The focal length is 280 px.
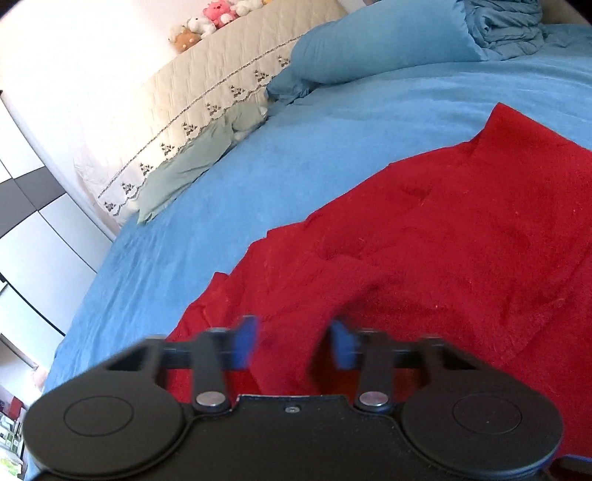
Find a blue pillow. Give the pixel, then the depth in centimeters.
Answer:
(381, 40), 42.6 centimeters

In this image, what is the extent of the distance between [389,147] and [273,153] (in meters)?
0.301

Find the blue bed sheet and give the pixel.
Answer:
(296, 155)

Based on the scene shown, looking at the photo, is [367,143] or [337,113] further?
[337,113]

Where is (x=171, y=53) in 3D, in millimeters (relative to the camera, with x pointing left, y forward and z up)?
(677, 1093, 1118)

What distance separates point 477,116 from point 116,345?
0.529m

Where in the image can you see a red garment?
[462, 236]

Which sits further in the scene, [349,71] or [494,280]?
[349,71]

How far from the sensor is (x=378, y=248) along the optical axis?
164mm

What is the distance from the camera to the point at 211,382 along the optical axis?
69 mm

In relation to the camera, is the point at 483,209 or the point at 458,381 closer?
the point at 458,381

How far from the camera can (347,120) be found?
40.8 cm

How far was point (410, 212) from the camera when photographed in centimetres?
16.8

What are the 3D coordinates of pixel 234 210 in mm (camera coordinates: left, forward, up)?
(89, 398, 68)

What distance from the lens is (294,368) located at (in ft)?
0.417

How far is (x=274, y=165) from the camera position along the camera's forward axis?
443 mm

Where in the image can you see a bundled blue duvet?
(507, 26)

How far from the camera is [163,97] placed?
1.121 metres

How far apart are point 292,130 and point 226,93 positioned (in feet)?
2.920

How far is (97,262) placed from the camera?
118.2 centimetres

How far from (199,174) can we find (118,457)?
3.302ft
